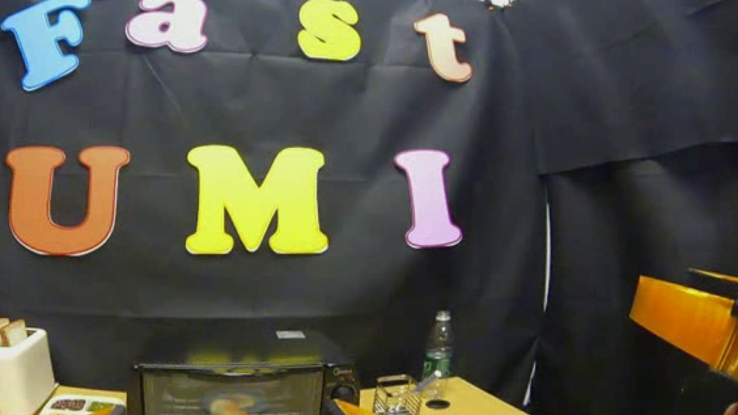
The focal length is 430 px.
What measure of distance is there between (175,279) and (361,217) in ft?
1.58

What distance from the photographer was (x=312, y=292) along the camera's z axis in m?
0.96

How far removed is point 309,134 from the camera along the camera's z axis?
1062 mm

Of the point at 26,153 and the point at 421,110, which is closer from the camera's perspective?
the point at 26,153

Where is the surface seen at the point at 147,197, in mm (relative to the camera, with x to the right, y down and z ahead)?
(-499, -32, 852)

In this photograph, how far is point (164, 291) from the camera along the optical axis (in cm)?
82.7

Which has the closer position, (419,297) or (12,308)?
(12,308)

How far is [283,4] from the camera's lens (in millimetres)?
1103

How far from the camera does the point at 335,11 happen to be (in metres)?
1.18

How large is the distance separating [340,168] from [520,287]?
621mm

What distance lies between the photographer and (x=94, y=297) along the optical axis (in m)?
0.75

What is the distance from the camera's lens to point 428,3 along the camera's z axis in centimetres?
132.9

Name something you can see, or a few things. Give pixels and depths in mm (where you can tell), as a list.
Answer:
- bottle (437, 347): 803 mm
- white toaster (7, 372): 416 mm
- wire basket (397, 398)
- small divided dish (68, 406): 506 mm
- food (229, 413): 490 mm

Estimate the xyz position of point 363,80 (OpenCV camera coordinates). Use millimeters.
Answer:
(2, -409, 1157)

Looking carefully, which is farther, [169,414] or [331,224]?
[331,224]

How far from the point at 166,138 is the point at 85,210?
10.97 inches

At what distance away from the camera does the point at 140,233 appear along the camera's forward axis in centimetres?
82.9

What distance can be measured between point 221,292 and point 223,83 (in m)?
0.60
